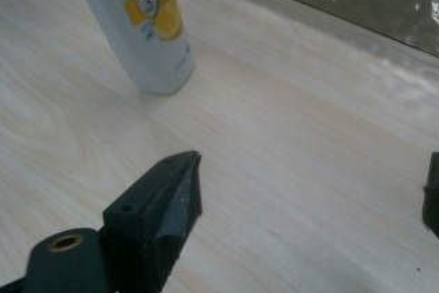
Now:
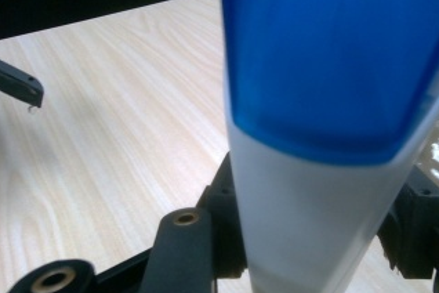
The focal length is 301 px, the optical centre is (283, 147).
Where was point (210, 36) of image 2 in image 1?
out of view
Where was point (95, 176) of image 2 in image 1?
[31, 30]
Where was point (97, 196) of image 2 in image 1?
[36, 41]
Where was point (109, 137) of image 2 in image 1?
[36, 7]
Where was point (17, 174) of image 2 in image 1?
out of view
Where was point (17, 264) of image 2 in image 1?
out of view
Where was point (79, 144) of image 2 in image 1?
[7, 14]
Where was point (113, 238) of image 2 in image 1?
[58, 60]
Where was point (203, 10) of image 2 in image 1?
out of view
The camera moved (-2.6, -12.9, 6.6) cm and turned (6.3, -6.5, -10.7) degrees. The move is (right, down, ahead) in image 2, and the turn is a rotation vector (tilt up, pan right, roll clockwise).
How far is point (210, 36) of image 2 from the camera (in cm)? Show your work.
Same point in image 1: out of view, so can't triangulate
Depth ≈ 38.0 cm
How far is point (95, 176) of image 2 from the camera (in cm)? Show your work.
Same point in image 1: (31, 30)
Lens distortion: small
Corrected for the turn = (31, 30) rotated by (-6.3, 6.5, 10.7) degrees = (112, 38)
Parallax in y = 38 − 176 = -138 px
Pixels from centre = 38 − 147 = -109 px
Depth = (focal length × move down − pixels from centre × move ahead) ÷ parallax = (301 × (-12.9) − (-109) × 6.6) ÷ (-138) = (-3882.9 − (-719.4)) ÷ (-138) = -3163.5 ÷ (-138) = 22.9 cm
